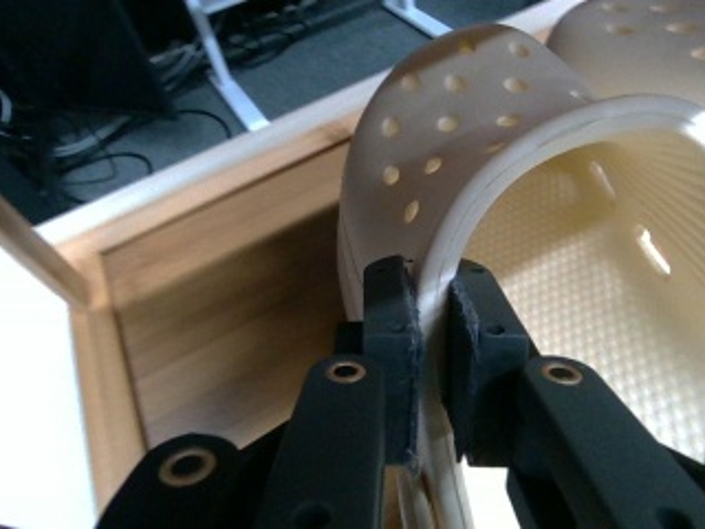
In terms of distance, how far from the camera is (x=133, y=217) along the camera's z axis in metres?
0.272

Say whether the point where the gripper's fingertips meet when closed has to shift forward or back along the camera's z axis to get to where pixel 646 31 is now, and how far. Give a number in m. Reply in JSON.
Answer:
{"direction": "forward", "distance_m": 0.070}

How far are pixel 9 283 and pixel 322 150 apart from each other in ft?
0.597

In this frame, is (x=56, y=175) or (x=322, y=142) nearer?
(x=322, y=142)

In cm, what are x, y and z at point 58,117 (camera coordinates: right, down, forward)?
(-107.3, -53.7, 180.7)

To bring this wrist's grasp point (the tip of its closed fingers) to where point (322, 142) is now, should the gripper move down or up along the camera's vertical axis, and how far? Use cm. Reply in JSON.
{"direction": "up", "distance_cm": 8.0}

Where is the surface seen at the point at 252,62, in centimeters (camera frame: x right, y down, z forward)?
(-40.1, -81.4, 195.3)

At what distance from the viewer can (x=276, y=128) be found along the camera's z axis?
312mm

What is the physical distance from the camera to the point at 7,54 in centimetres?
157.4

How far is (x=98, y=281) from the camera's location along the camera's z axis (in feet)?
0.803

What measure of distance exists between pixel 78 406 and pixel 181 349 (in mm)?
49

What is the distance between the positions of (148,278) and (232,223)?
49mm

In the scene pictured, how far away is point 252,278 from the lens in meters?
0.230

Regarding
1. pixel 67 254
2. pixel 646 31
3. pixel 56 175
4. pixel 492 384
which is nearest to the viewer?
pixel 492 384

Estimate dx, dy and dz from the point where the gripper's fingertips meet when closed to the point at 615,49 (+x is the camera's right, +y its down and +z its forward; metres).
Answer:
(0.089, -0.094, 0.072)

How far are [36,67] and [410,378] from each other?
191.6cm

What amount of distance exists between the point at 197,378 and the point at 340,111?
0.185 m

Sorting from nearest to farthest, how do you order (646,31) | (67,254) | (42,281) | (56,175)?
(646,31) → (42,281) → (67,254) → (56,175)

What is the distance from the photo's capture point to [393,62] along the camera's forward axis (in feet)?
5.843

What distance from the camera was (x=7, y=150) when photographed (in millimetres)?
1550

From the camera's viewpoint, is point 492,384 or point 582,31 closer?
point 492,384

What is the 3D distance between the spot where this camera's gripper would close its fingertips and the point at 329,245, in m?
0.126

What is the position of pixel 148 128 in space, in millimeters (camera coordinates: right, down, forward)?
(-736, -492, 1777)

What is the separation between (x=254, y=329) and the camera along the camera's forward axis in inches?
8.35

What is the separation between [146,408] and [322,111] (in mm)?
206

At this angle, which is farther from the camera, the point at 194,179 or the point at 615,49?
the point at 194,179

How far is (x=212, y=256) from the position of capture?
24.3 cm
